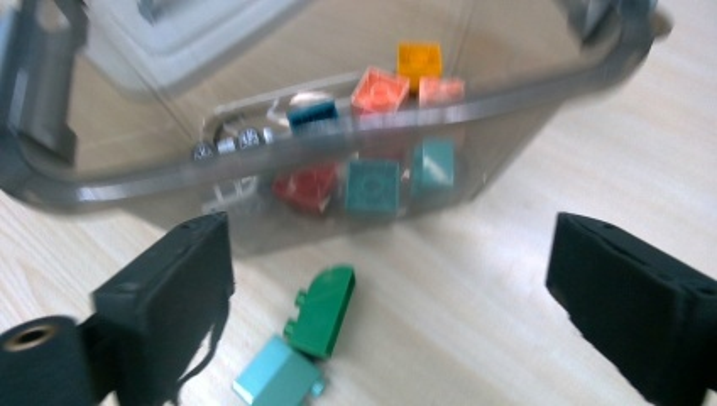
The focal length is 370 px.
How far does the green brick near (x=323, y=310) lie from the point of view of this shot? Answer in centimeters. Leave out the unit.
18.9
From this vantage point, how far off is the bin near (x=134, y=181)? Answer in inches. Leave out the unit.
4.5
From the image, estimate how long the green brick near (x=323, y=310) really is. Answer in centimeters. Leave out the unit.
4.7
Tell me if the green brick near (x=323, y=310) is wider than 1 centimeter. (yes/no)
Yes
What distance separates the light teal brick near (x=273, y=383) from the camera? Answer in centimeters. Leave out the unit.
17.6
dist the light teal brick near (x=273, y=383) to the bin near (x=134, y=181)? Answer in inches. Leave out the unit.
4.5
